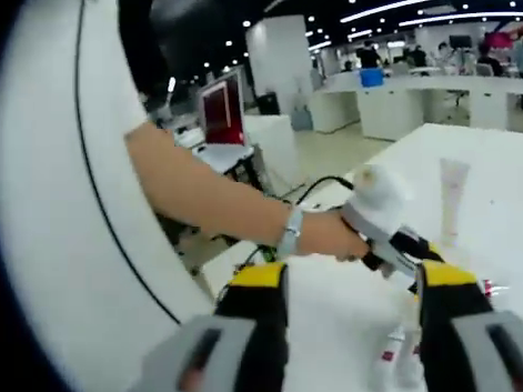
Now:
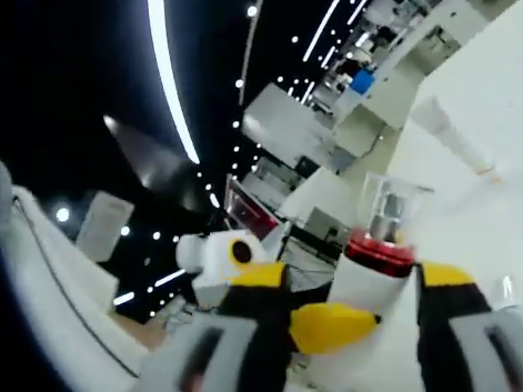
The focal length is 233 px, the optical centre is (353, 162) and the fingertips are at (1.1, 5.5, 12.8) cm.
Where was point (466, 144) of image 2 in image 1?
[457, 209]
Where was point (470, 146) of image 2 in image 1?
[457, 211]
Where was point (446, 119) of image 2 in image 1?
[462, 184]
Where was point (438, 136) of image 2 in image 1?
[446, 188]
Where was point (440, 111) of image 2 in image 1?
[463, 176]
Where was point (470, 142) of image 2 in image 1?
[459, 209]
